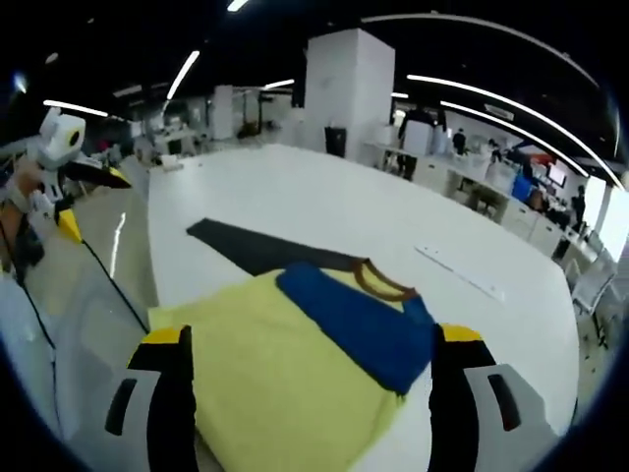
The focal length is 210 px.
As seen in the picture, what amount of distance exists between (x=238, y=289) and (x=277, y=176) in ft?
2.277

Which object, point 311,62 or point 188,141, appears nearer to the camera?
point 311,62

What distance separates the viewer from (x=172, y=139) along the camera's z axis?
14.484 feet

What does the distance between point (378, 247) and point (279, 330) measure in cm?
32.4

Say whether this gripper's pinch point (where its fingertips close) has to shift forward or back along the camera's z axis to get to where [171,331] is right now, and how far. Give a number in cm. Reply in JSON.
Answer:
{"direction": "back", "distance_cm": 5.1}

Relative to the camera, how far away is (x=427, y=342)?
27.0 centimetres

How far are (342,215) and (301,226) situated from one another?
0.148m

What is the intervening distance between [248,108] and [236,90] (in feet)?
2.550

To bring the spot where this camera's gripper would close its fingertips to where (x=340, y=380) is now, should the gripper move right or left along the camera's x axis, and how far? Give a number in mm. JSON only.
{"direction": "right", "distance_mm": 29}

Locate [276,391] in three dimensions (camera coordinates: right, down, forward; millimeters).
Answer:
(-44, 202, 212)

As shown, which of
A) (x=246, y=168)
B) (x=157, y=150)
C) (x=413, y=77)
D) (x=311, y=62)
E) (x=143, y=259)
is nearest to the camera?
(x=143, y=259)

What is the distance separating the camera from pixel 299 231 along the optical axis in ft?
1.790

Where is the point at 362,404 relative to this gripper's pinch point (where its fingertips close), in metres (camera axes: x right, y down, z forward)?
(0.055, 0.163, 0.071)

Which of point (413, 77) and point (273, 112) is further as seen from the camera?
point (273, 112)

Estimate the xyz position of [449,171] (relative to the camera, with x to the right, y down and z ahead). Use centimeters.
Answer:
(155.8, -72.5, 188.3)

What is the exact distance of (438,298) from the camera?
0.360 m

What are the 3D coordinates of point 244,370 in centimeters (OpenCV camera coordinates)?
(-9.2, 18.4, 23.3)

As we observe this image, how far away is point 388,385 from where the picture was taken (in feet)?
0.707

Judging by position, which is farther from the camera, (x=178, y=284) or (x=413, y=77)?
(x=413, y=77)

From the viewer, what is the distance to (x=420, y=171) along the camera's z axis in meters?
2.087

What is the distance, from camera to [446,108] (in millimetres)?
4966

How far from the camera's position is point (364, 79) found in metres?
2.227

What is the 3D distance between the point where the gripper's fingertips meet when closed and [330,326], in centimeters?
19.8

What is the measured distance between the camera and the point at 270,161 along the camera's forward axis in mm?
1187

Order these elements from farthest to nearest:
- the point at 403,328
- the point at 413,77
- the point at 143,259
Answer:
1. the point at 413,77
2. the point at 143,259
3. the point at 403,328

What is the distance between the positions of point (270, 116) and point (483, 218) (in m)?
7.119

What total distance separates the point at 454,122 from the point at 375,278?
7.709m
